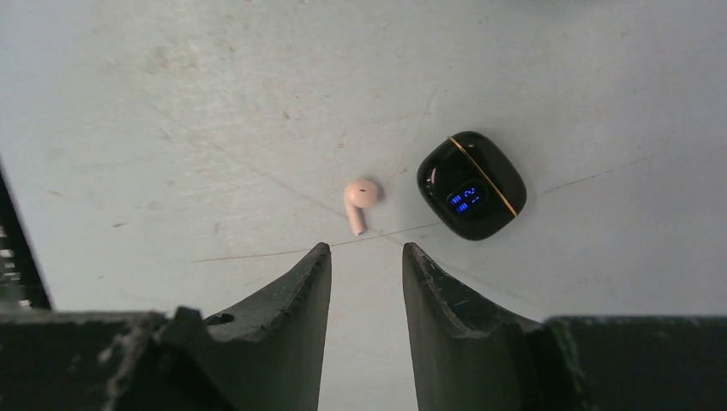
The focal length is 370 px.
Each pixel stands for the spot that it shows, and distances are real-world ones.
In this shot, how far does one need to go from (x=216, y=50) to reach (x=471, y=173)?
14.6 centimetres

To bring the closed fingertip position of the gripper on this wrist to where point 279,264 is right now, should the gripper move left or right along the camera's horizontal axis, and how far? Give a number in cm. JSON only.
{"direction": "left", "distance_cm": 5.0}

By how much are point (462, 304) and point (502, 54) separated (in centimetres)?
15.2

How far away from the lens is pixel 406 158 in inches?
7.90

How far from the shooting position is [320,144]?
0.657 ft

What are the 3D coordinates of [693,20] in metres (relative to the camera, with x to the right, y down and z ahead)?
(0.163, -0.093, 0.183)

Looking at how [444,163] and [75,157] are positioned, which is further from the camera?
[75,157]

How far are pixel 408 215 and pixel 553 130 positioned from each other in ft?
0.29

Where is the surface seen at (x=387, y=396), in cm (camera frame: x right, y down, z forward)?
(1.3, 12.0, 23.2)

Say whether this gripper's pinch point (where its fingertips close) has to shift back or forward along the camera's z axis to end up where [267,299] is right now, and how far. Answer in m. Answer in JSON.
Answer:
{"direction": "back", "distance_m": 0.060}

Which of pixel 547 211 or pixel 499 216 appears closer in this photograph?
pixel 499 216

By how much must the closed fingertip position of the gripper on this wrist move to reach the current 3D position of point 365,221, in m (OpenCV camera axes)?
(0.000, -0.009, 0.059)

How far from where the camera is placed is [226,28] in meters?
0.19

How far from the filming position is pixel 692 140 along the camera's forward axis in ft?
0.64

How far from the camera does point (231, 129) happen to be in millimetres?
200

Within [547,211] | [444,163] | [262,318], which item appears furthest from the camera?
[547,211]

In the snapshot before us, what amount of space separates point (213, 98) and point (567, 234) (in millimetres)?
209

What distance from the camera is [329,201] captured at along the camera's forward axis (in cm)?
20.7

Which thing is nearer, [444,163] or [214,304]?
[444,163]

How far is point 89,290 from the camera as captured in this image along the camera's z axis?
0.730 feet

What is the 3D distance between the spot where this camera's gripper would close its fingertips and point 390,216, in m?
0.06

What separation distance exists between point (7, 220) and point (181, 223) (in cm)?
10.4

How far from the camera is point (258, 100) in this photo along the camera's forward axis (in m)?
0.20

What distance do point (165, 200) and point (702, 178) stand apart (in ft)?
0.98

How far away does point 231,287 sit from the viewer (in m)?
0.22

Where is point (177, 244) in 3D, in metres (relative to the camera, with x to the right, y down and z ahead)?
(-0.111, 0.022, 0.215)

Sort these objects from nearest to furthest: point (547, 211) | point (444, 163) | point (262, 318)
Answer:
point (262, 318), point (444, 163), point (547, 211)
